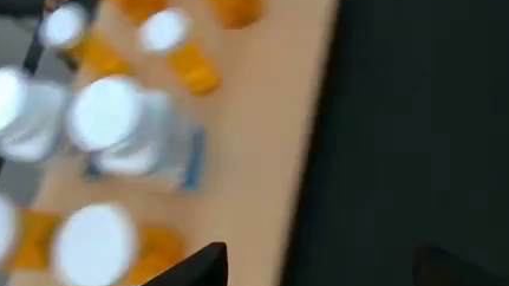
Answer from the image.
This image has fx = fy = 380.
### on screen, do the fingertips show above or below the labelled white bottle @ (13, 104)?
below

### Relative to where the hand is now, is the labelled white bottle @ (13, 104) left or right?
left

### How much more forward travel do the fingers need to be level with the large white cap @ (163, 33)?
14.6 centimetres

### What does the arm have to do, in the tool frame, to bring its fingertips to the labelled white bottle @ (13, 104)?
left: 15.7 centimetres, up: 3.3 centimetres and forward: 11.4 centimetres

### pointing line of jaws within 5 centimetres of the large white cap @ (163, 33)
no

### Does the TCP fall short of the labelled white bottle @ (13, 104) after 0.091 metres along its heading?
yes

